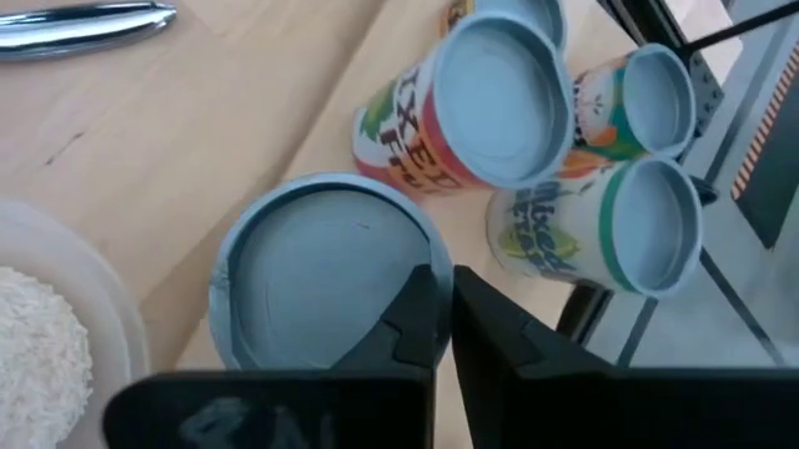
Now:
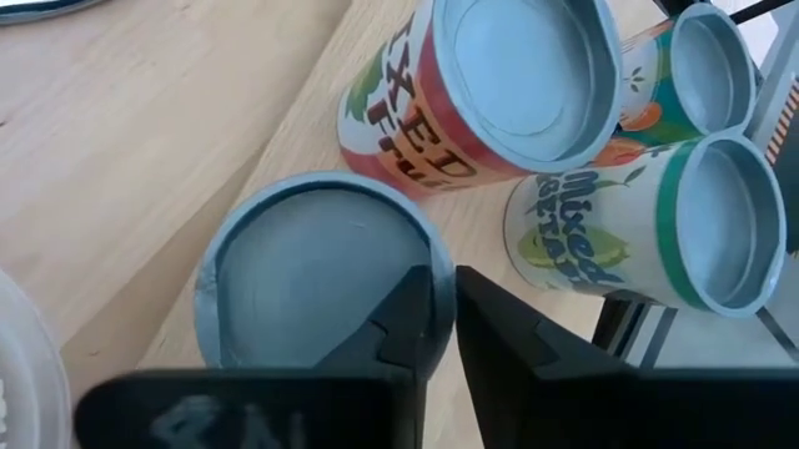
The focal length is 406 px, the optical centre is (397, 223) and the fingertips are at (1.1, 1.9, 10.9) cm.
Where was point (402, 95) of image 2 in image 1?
[409, 128]
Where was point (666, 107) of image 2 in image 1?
[619, 129]
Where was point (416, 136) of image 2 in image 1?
[418, 158]
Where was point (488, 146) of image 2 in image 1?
[472, 172]
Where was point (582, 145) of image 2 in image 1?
[542, 167]
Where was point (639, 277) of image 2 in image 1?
[587, 266]
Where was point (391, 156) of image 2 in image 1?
[397, 169]
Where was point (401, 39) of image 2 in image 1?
[408, 86]
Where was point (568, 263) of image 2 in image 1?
[537, 255]
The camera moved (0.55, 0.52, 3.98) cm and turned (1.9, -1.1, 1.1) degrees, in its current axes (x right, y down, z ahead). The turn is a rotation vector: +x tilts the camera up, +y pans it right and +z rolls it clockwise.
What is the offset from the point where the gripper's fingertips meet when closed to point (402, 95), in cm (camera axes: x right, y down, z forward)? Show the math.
In image 1: (409, 128)
Lens distortion: small
With the camera's turn undone = (409, 128) rotated by (-1.9, 1.1, -1.1) degrees = (415, 142)
Disparity in y = 142 - 95 = 47 px
Pixels from centre = 142 - 223 = -81 px
Depth = (focal length * move down - pixels from centre * move ahead) / disparity = (406 * 0.52 - (-81) * 3.98) / 47 = (211.12 - (-322.38)) / 47 = 533.5 / 47 = 11.4 cm
Right of the camera = (x - centre x) * depth / focal length = (402 - 397) * 11.4 / 406 = 0.1 cm
Down from the camera = (y - centre y) * depth / focal length = (95 - 223) * 11.4 / 406 = -3.6 cm
Offset = (right, down, depth) - fingertips = (0.1, -3.6, 11.4) - (1.1, 1.9, 10.9) = (-1.0, -5.5, 0.5) cm
Between the fingers? no
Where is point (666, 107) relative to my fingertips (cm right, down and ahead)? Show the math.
In image 1: (619, 129)
Lens distortion: small
With the camera's turn undone = (619, 129) rotated by (-1.9, 1.1, -1.1) degrees = (626, 138)
Disparity in x = 626 - 666 = -40 px
Pixels from centre = 626 - 397 = 229 px
Depth = (focal length * move right - pixels from centre * move ahead) / disparity = (406 * 0.55 - 229 * 3.98) / (-40) = (223.3 - 911.42) / (-40) = -688.12 / (-40) = 17.2 cm
Right of the camera = (x - centre x) * depth / focal length = (666 - 397) * 17.2 / 406 = 11.4 cm
Down from the camera = (y - centre y) * depth / focal length = (107 - 223) * 17.2 / 406 = -4.9 cm
Offset = (right, down, depth) - fingertips = (11.4, -4.9, 17.2) - (1.1, 1.9, 10.9) = (10.3, -6.8, 6.3) cm
Between the fingers? no
